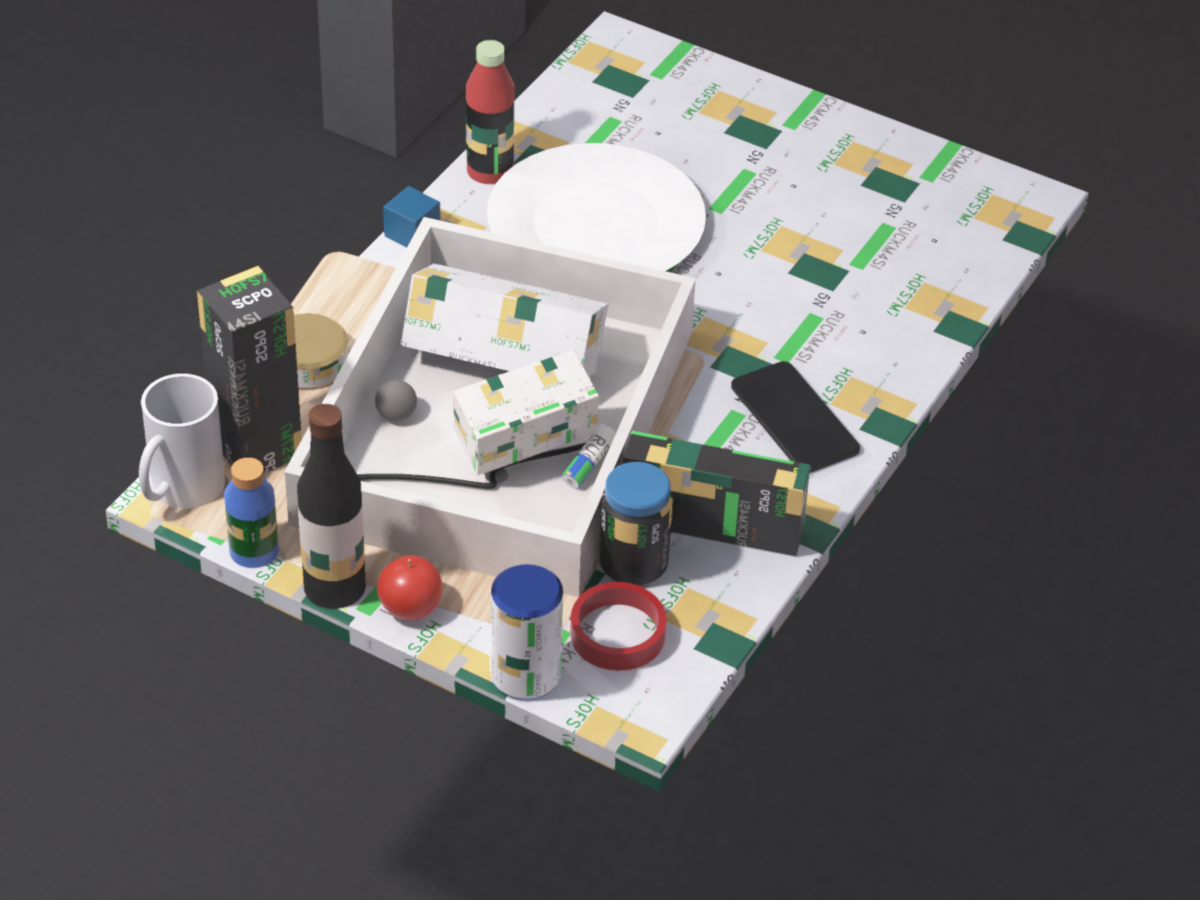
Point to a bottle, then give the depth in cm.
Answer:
[330,516], 266.3 cm

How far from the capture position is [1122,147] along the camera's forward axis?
4523mm

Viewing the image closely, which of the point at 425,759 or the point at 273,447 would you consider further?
the point at 425,759

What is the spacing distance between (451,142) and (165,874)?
1.444 m

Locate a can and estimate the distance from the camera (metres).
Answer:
(526,631), 2.608 metres

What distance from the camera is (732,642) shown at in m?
2.738

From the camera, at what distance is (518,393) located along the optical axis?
9.268 feet

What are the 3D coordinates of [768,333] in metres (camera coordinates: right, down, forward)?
(0.179, -0.124, 3.047)

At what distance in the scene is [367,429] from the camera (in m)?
2.923

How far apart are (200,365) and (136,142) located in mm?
522

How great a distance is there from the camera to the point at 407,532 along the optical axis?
2783 millimetres

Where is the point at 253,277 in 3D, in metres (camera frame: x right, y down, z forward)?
(-0.335, -0.167, 2.779)

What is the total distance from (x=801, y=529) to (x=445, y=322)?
1.413 feet

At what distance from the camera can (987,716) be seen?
369.2cm

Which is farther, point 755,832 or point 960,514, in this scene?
point 960,514

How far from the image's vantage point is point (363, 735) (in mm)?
3642

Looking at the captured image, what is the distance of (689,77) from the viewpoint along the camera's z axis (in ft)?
11.006

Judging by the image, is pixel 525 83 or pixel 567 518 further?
pixel 525 83

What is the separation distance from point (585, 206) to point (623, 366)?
0.850 feet
